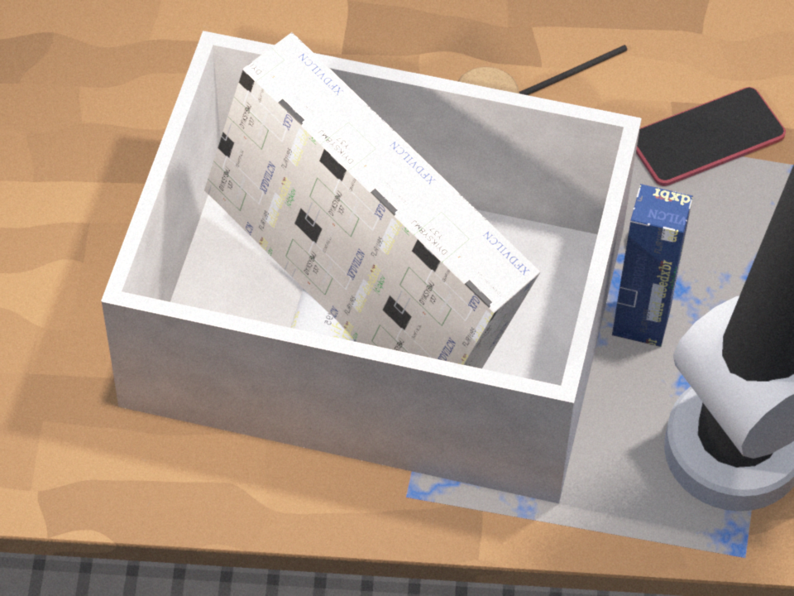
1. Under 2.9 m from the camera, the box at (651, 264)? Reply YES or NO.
YES.
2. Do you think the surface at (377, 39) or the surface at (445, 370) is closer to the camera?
The nearer one is the surface at (445, 370).
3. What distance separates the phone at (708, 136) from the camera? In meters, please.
That's 2.28 m.
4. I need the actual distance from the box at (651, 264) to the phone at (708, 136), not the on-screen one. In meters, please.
The distance is about 0.27 m.
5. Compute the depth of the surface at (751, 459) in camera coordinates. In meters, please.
Estimated at 2.04 m.
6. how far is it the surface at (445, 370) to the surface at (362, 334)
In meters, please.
About 0.15 m.
